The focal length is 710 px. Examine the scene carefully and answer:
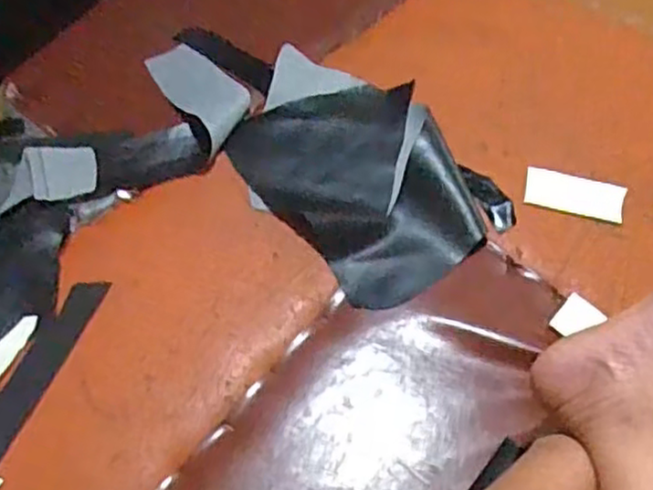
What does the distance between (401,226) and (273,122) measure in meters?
0.224

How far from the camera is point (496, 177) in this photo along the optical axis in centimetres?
84.1

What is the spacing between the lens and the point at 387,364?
0.719m

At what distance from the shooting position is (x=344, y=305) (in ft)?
2.492

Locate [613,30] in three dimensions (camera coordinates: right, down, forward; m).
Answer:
(0.409, -0.306, 0.996)

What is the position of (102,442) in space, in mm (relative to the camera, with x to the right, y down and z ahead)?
(-209, 184, 679)

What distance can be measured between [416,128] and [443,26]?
9.29 inches

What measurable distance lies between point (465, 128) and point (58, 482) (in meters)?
0.592

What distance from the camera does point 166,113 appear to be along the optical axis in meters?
0.944

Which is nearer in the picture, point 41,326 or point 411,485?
point 411,485

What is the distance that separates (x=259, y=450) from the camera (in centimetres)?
67.8

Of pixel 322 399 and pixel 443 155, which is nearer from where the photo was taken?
pixel 322 399

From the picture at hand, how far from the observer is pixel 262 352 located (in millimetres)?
735

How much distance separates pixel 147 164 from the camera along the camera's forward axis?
880mm

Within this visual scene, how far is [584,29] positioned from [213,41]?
1.732 feet

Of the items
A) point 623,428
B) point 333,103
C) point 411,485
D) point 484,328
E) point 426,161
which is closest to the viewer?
point 623,428

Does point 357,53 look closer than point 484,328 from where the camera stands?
No

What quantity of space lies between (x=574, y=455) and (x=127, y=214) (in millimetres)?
558

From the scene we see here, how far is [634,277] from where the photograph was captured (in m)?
0.762

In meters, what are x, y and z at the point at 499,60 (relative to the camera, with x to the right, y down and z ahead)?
(0.236, -0.251, 0.961)

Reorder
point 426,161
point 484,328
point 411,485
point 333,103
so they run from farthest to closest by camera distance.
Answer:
1. point 333,103
2. point 426,161
3. point 484,328
4. point 411,485

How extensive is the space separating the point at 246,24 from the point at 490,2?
1.197ft

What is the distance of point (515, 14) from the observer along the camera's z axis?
102.4 centimetres
